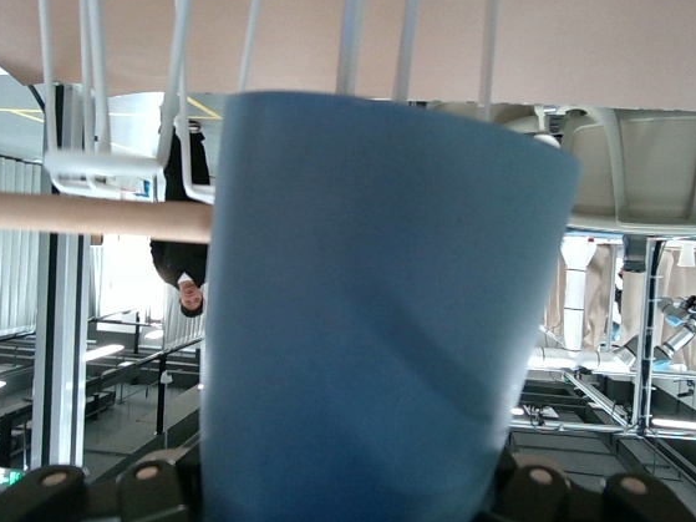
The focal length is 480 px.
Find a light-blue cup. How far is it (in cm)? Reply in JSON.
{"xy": [389, 233], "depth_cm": 7.9}
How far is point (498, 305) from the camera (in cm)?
8.8
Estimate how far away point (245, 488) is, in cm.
9.3
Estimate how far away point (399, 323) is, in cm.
8.3
